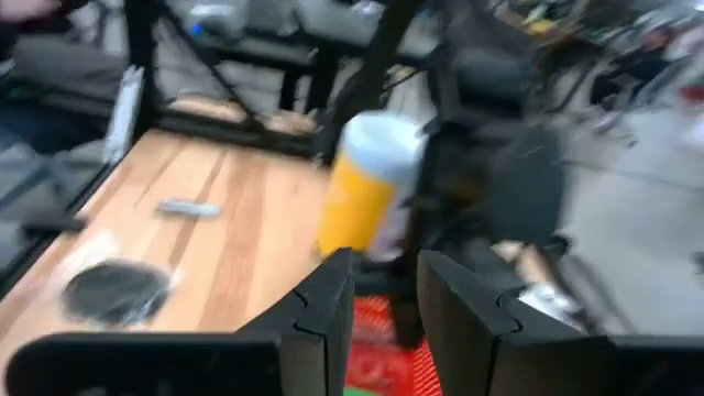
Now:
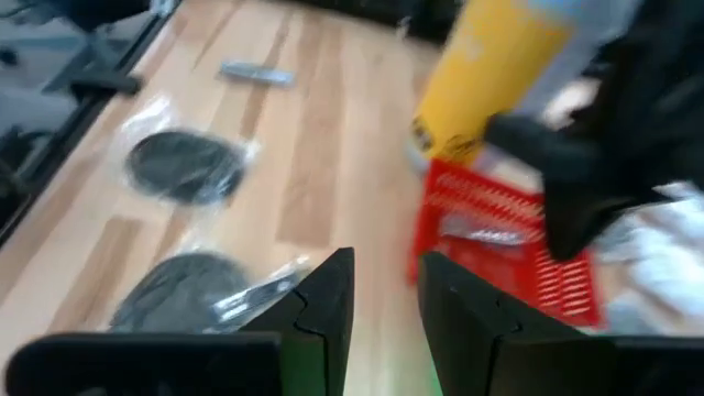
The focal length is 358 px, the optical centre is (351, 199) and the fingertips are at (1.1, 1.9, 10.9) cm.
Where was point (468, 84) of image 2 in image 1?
[341, 219]
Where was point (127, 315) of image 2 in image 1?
out of view
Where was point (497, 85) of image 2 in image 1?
[361, 220]
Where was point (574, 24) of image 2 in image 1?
[394, 184]
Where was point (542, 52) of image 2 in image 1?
[381, 200]
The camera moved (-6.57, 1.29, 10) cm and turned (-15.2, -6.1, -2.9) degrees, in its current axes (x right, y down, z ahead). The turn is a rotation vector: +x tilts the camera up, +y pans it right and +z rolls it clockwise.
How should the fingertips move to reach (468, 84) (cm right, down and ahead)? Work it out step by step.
In image 1: (341, 219)
Lens distortion: small
Without the rotation = (341, 219) rotated by (15.2, 6.1, 2.9) degrees = (381, 123)
Shift in x = 381 - 468 = -87 px
Pixels from centre = 381 - 351 = 30 px
Depth = (focal length * move right - pixels from centre * move ahead) / shift = (358 * (-6.57) - 30 * 10) / (-87) = (-2352.06 - 300) / (-87) = -2652.06 / (-87) = 30.5 cm
Right of the camera = (x - centre x) * depth / focal length = (468 - 351) * 30.5 / 358 = 10.0 cm
Down from the camera = (y - centre y) * depth / focal length = (84 - 199) * 30.5 / 358 = -9.8 cm
From the fingertips = (right, down, depth) - fingertips = (10.0, -9.8, 30.5) - (1.1, 1.9, 10.9) = (8.9, -11.7, 19.6) cm
Is that point where the fingertips would close? no
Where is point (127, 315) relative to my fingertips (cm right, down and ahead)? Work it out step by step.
In image 1: out of view, so can't triangulate
Depth: about 23.2 cm
Right of the camera: about -14.7 cm
Down from the camera: about 7.6 cm
From the fingertips = (right, down, depth) - fingertips = (-14.7, 7.6, 23.2) - (1.1, 1.9, 10.9) = (-15.8, 5.7, 12.3) cm
Is that point where the fingertips would close? no
